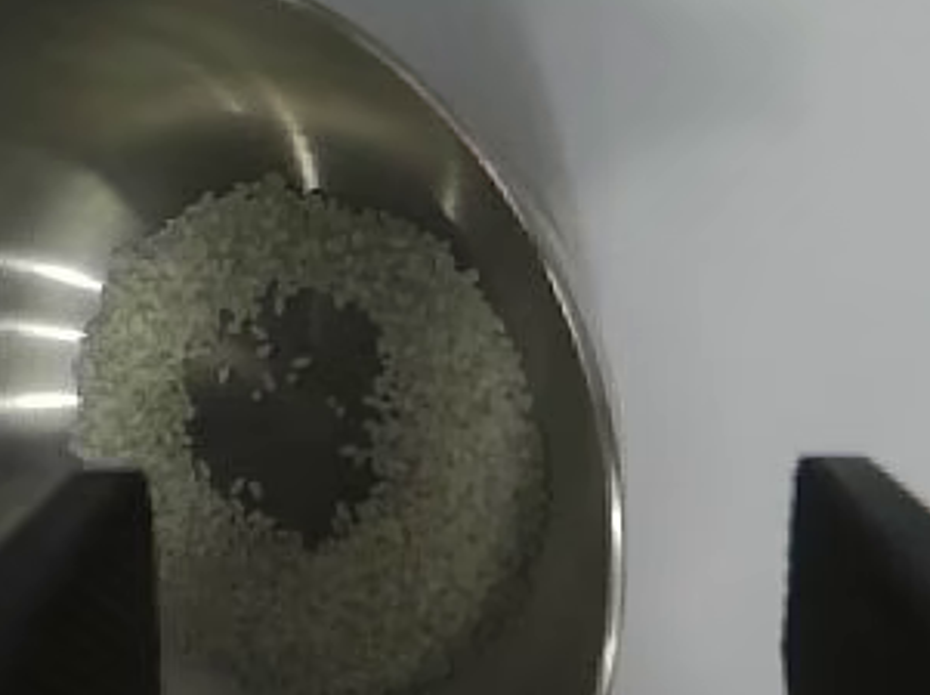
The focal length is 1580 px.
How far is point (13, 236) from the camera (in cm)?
35.3
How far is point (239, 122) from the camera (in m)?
0.358
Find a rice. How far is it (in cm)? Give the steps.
Position in the image: (310, 381)
Edge pixels: (202, 199), (429, 683)
Apparent span = sqrt((429 - 202)^2 + (683 - 199)^2) = 535 px
Real span: about 11.9 cm
Depth = focal length * real span / apparent span = 1580 * 11.9 / 535 = 35.1 cm
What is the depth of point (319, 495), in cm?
35.8
